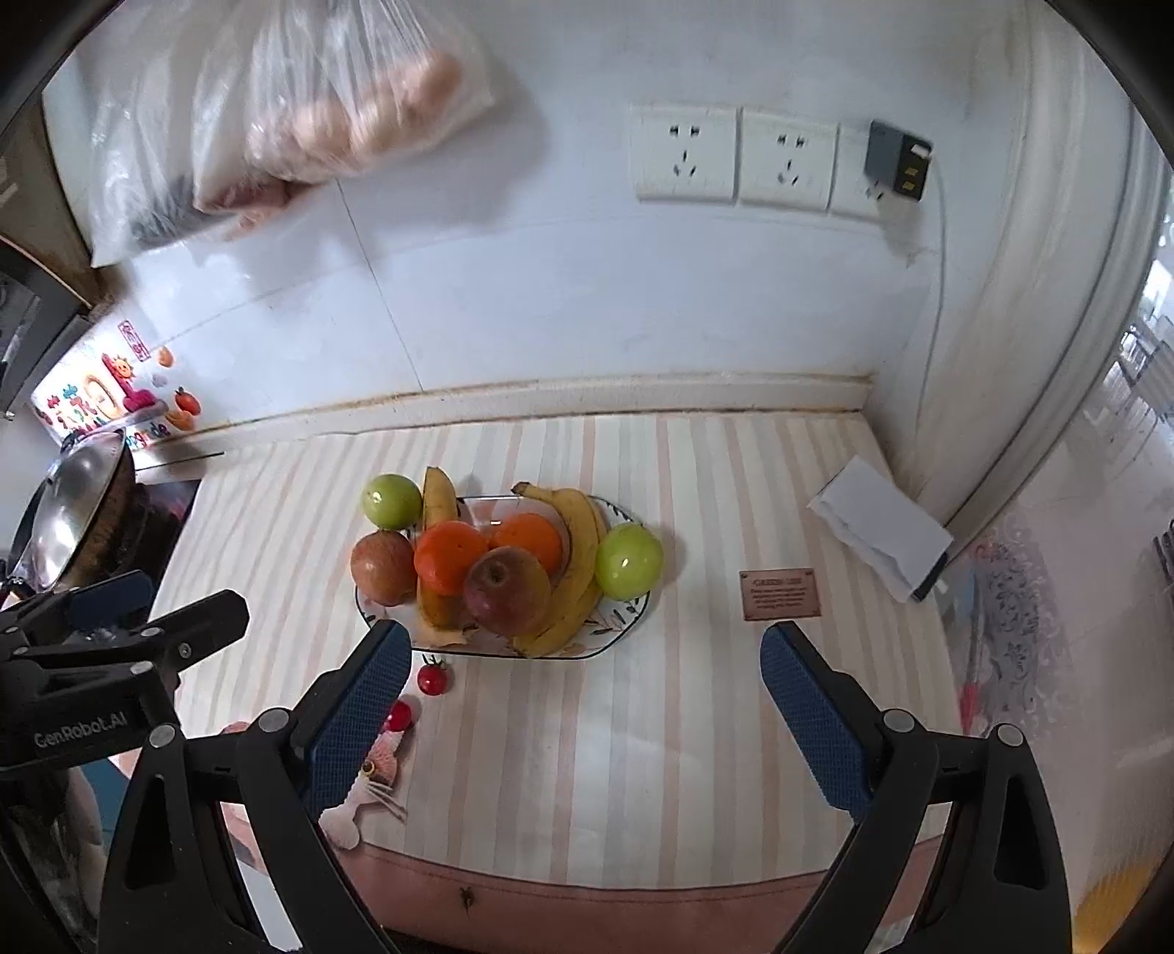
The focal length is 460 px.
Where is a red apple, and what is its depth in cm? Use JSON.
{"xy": [507, 591], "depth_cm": 30.5}
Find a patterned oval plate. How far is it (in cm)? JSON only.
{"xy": [630, 613], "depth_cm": 36.2}
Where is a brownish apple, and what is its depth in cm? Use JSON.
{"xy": [382, 567], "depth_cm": 36.0}
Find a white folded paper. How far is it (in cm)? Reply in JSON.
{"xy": [880, 529], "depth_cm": 37.9}
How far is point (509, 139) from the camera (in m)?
0.285
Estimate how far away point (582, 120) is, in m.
0.270
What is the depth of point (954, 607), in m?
0.510
